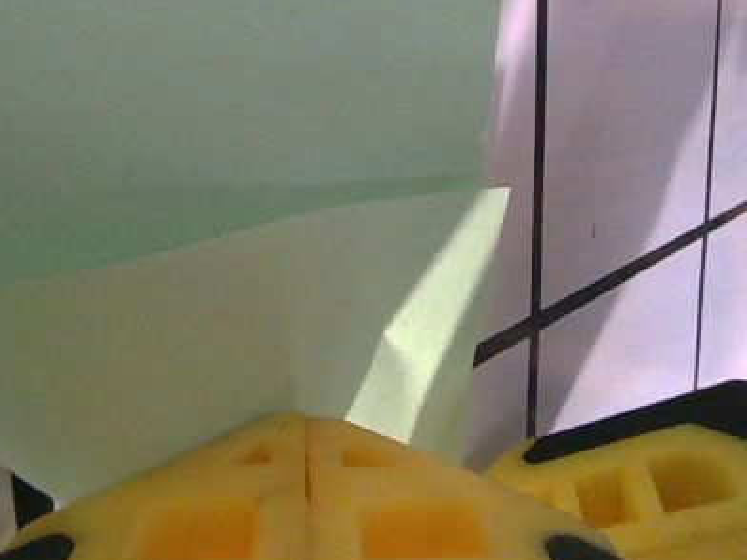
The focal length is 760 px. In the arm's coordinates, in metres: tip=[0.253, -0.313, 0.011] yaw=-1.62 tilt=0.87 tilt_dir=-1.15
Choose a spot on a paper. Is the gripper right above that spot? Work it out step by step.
Paper: pixel (71, 0)
Spot straight below the gripper: (278, 447)
Gap right in the image ≈ -0.028 m
Gap up in the image ≈ 0.054 m
Image right, in the arm's axes = (cos(yaw), sin(yaw)) = (cos(-1.62), sin(-1.62)) = (-0.049, -0.999)
Image up, in the arm's axes = (-sin(yaw), cos(yaw)) = (0.999, -0.049)
Move = gap right * image right + gap up * image up = -0.028 * (-0.049, -0.999) + 0.054 * (0.999, -0.049) = (0.055, 0.025) m
Goal = tip + move = (0.253, -0.313) + (0.055, 0.025) = (0.308, -0.288) m
Length of the move = sqrt(0.055^2 + 0.025^2) = 0.060 m
Lined up (within 0.02 m)? 0.060 >= 0.02, so no
